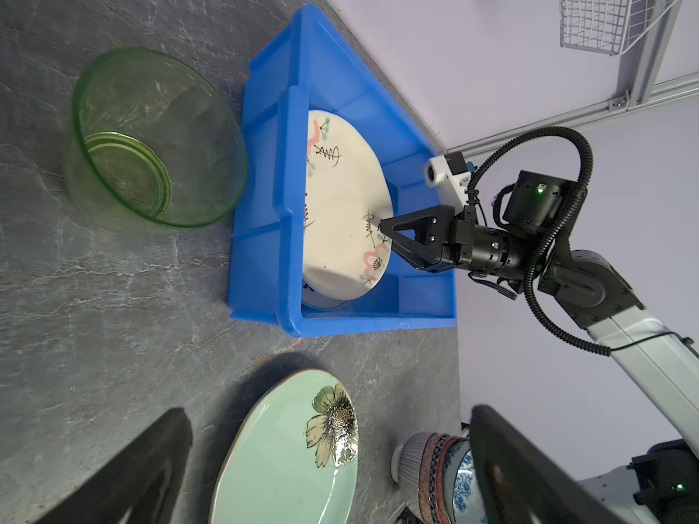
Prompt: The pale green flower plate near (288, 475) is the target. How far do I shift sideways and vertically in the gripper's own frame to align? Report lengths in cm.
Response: left by 3 cm and down by 23 cm

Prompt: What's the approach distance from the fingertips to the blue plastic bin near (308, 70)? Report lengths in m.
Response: 0.20 m

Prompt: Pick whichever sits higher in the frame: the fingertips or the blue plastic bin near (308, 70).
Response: the blue plastic bin near (308, 70)

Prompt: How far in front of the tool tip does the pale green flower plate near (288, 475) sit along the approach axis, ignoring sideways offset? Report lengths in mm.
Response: 112 mm

